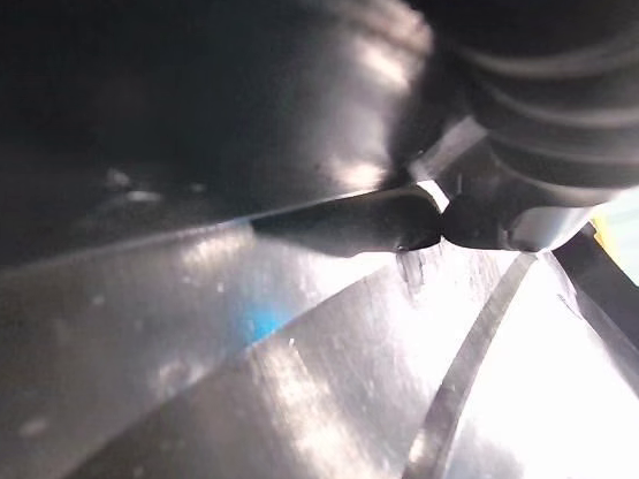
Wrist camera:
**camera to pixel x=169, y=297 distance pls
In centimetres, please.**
The depth is 9.1 centimetres.

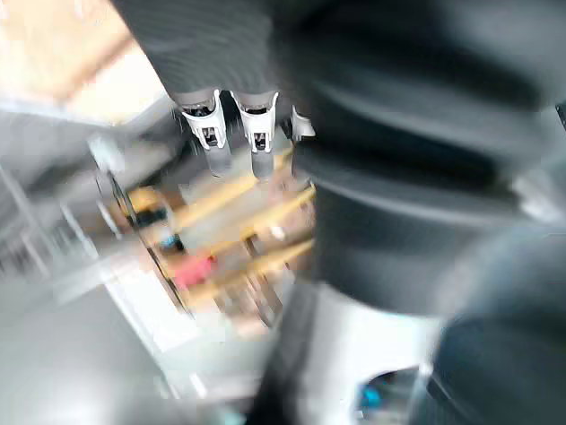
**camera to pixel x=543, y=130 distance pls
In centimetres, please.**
The depth is 7.0 centimetres.

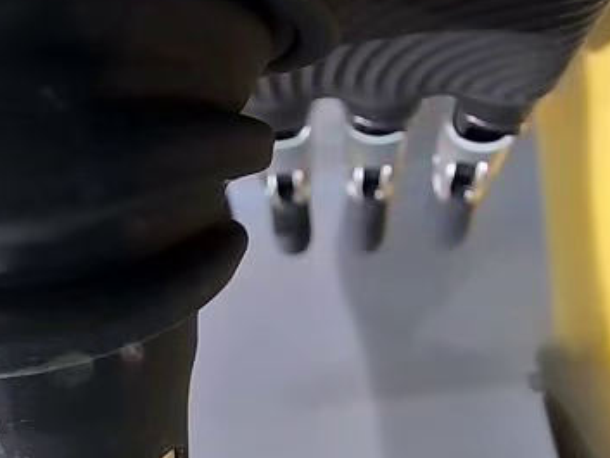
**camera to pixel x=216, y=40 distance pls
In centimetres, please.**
The depth is 6.1 centimetres.

